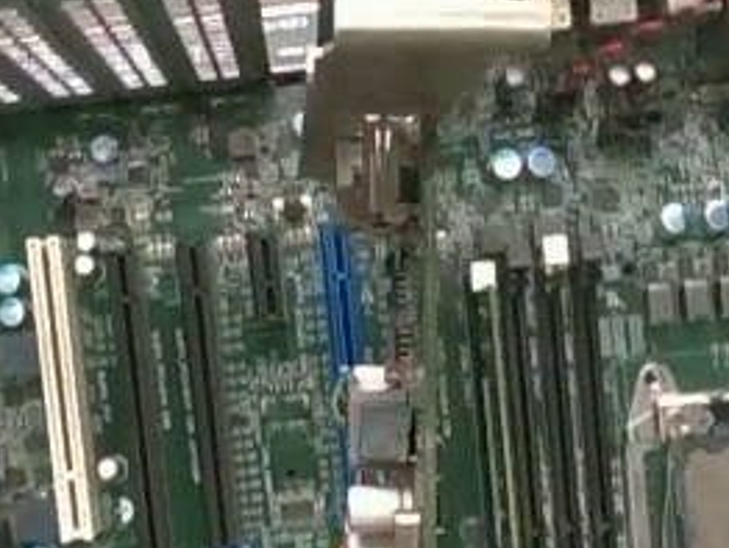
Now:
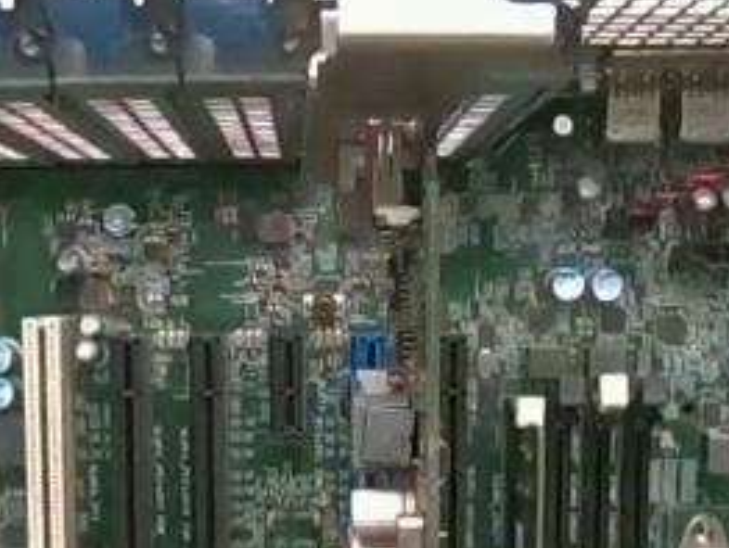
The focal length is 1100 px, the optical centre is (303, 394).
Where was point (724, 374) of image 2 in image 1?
[657, 233]
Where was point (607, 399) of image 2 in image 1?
[551, 259]
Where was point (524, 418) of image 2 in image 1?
[478, 283]
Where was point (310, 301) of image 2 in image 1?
[280, 205]
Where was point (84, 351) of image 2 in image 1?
[84, 267]
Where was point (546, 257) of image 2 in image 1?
[486, 145]
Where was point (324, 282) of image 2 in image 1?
[290, 187]
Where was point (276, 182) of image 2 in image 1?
[239, 102]
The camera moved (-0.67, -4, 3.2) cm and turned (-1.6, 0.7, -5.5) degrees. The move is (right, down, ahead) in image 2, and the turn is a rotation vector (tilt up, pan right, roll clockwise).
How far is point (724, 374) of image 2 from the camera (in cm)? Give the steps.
Match in image 1: (657, 233)
Lens distortion: small
With the camera's turn undone = (657, 233) rotated by (1.6, -0.7, 5.5) degrees = (659, 236)
Parallax in y = 236 - 374 = -138 px
Pixels from centre = 236 - 394 = -158 px
Depth = (focal length * move down - pixels from centre * move ahead) / parallax = (1100 * (-4) - (-158) * 3.2) / (-138) = (-4400 - (-505.6)) / (-138) = -3894.4 / (-138) = 28.2 cm
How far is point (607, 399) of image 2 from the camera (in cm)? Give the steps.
Match in image 1: (551, 259)
Lens distortion: small
With the camera's turn undone = (551, 259) rotated by (1.6, -0.7, 5.5) degrees = (551, 252)
Parallax in y = 252 - 399 = -147 px
Pixels from centre = 252 - 394 = -142 px
Depth = (focal length * move down - pixels from centre * move ahead) / parallax = (1100 * (-4) - (-142) * 3.2) / (-147) = (-4400 - (-454.4)) / (-147) = -3945.6 / (-147) = 26.8 cm
